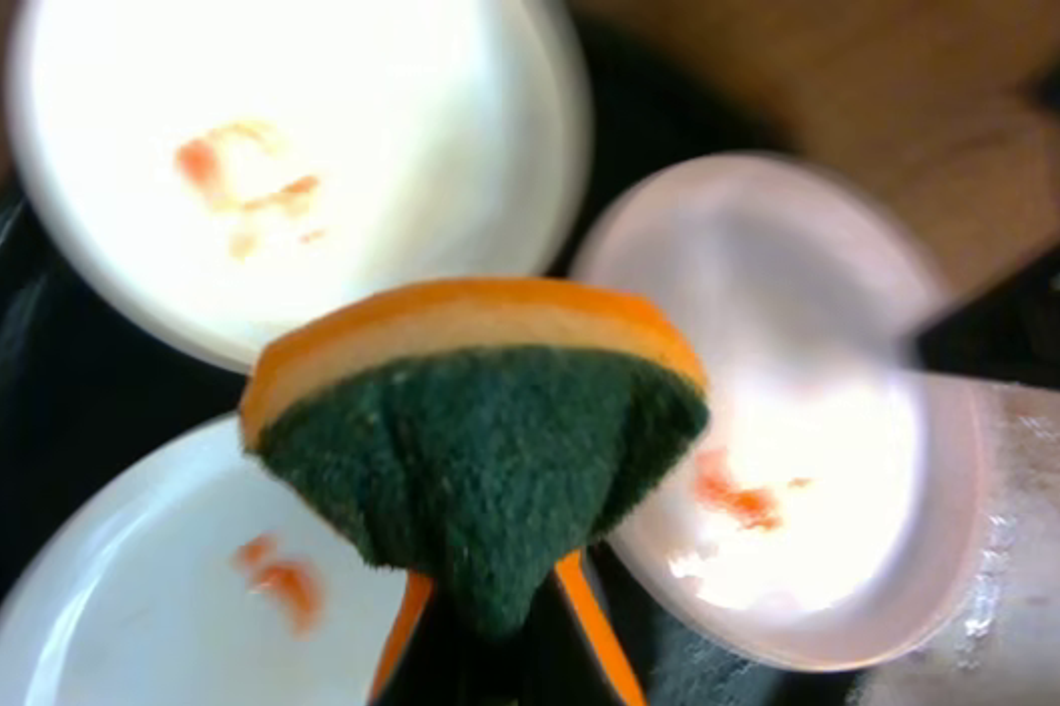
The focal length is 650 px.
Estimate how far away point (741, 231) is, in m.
0.279
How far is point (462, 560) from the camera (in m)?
0.075
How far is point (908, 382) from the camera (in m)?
0.288
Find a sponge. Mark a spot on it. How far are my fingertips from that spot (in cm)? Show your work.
Where the fingertips would meet: pixel (498, 593), depth ≈ 9.5 cm
Sponge: pixel (472, 414), depth ≈ 7.0 cm
Forward = object depth - fingertip depth = 7.0 - 9.5 = -2.5 cm
Right of the fingertips ≈ -0.2 cm
Down from the fingertips ≈ -2.8 cm
Total distance = sqrt(forward^2 + right^2 + down^2) = sqrt((-2.5)^2 + (-0.2)^2 + (-2.8)^2) = 3.8 cm
